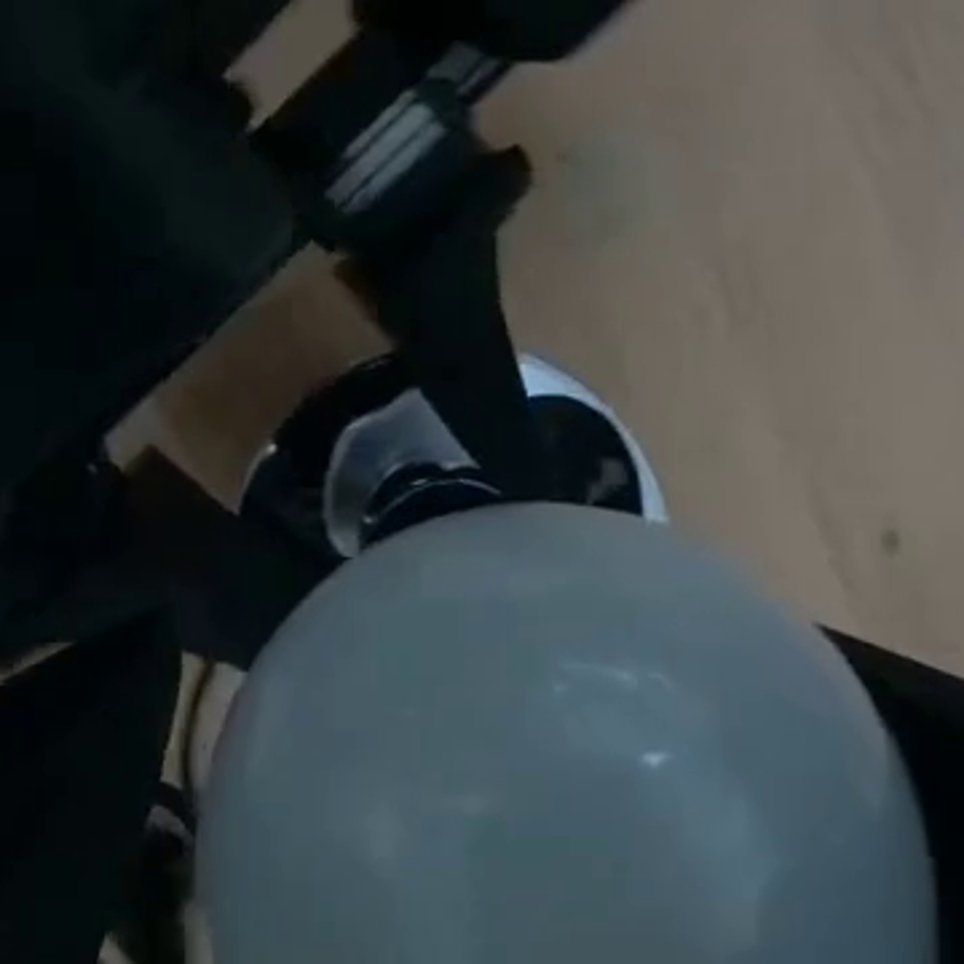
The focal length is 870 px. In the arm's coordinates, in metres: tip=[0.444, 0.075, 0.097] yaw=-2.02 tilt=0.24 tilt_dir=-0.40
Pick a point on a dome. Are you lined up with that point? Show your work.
Dome: at (552, 737)
Where the gripper would land: (469, 635)
Offset right in the picture ≈ 0.002 m
Offset up in the picture ≈ 0.004 m
Picture right, in the arm's axes = (cos(yaw), sin(yaw)) = (cos(-2.02), sin(-2.02)) = (-0.434, -0.901)
Picture up, in the arm's axes = (-sin(yaw), cos(yaw)) = (0.901, -0.434)
Move = offset right * picture right + offset up * picture up = 0.002 * (-0.434, -0.901) + 0.004 * (0.901, -0.434) = (0.003, -0.004) m
Target = tip + move = (0.444, 0.075) + (0.003, -0.004) = (0.447, 0.071) m
Length of the move = sqrt(0.003^2 + (-0.004)^2) = 0.005 m
Lined up (within 0.02 m)? 0.005 < 0.02, so yes
